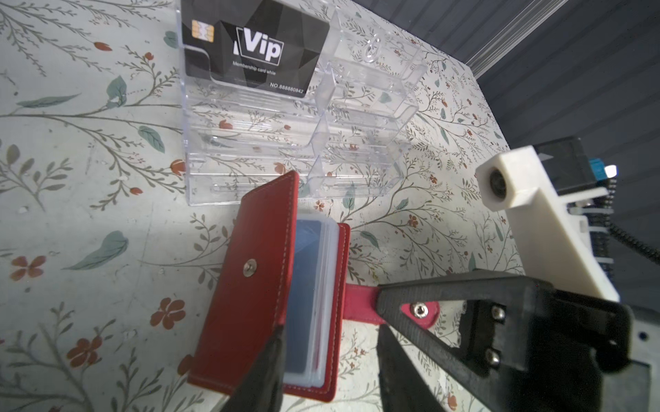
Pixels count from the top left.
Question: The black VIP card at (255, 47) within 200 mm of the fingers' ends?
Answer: Yes

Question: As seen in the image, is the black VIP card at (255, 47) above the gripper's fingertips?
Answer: Yes

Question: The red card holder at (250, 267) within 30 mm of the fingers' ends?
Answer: No

